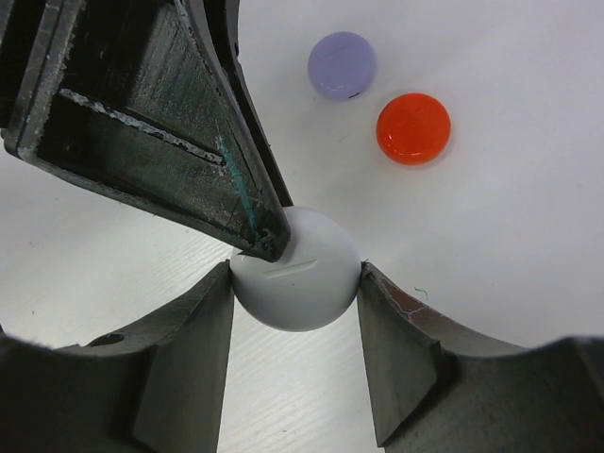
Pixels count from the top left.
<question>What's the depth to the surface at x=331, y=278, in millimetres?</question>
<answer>127 millimetres</answer>
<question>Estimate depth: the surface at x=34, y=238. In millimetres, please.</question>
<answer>314 millimetres</answer>
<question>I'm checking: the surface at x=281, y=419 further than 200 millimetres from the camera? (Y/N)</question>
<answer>Y</answer>
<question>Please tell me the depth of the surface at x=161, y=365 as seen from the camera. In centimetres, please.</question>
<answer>6.8 centimetres</answer>
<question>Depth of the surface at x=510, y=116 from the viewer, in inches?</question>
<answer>9.9 inches</answer>
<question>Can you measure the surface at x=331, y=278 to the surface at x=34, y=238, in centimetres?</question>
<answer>30.5 centimetres</answer>
